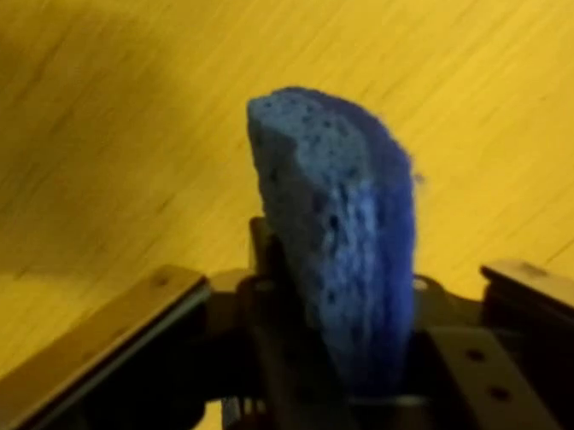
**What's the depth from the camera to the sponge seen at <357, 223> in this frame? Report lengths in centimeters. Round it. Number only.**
10

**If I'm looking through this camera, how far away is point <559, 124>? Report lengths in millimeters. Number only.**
259

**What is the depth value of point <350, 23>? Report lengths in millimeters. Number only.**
218

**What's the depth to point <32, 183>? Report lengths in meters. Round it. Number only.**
0.23

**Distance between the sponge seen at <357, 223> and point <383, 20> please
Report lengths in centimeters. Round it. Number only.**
14

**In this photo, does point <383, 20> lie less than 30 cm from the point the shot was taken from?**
yes

